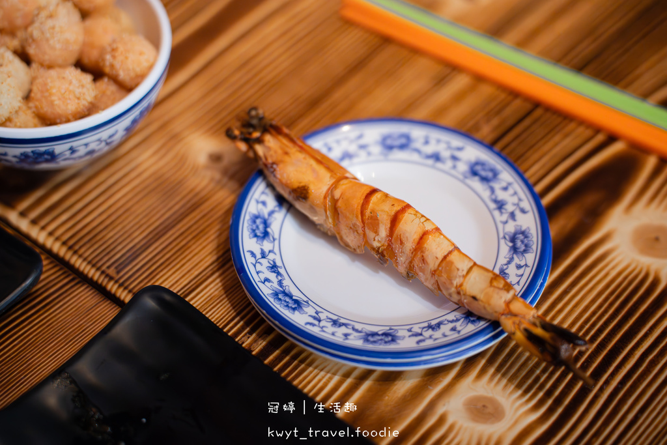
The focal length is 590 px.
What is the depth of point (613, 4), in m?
0.337
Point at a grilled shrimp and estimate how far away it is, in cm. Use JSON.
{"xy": [397, 236], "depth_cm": 23.0}
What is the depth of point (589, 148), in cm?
29.2
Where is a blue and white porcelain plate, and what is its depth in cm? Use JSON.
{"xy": [371, 289], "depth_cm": 24.2}
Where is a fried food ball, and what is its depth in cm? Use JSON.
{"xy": [62, 94], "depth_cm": 25.8}
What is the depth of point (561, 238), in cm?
25.9
